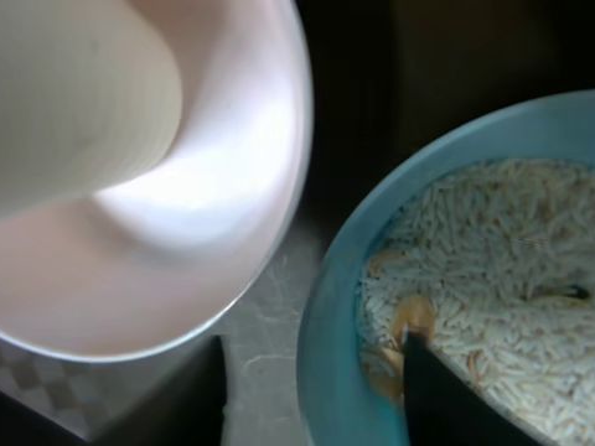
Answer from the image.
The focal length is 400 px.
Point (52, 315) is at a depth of 12 centimeters.
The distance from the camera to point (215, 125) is 14 centimeters.
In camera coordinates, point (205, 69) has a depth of 13 centimeters.
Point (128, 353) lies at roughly 10 centimeters from the camera.
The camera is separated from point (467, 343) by 12 centimeters.
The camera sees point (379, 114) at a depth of 13 centimeters.
